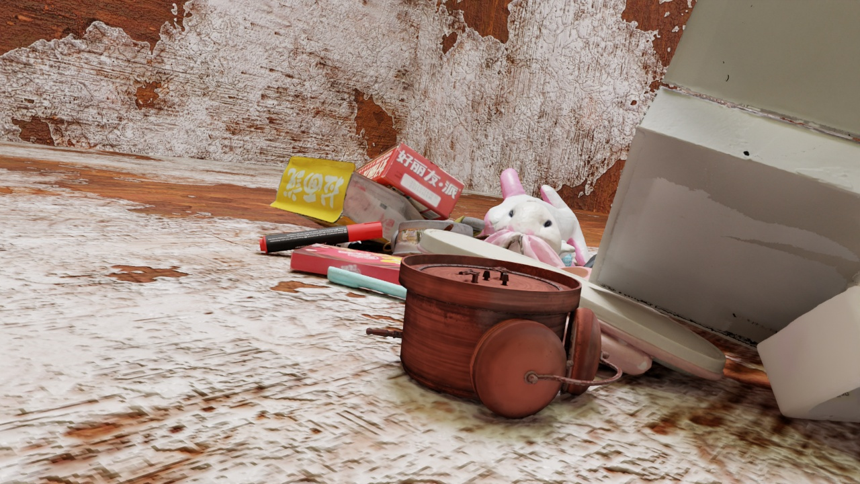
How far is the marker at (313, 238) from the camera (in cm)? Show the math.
Opposite edges: (260, 245), (382, 229)
True size across the view ≈ 14.9 cm
Apparent size = √((382 - 260)² + (245 - 229)²) = 123 px
Focal length ≈ 620 px
Depth = focal length · true size / apparent size = 620 · 14.9 / 123 = 75.1 cm
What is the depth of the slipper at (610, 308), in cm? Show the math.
Opposite edges: (431, 230), (712, 378)
True size across the view ≈ 26.5 cm
Apparent size = √((712 - 431)² + (378 - 230)²) = 318 px
Depth = focal length · true size / apparent size = 620 · 26.5 / 318 = 51.7 cm
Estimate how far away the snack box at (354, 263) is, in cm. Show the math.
Opposite edges: (290, 256), (399, 269)
True size across the view ≈ 12.1 cm
Apparent size = √((399 - 290)² + (269 - 256)²) = 110 px
Depth = focal length · true size / apparent size = 620 · 12.1 / 110 = 68.2 cm
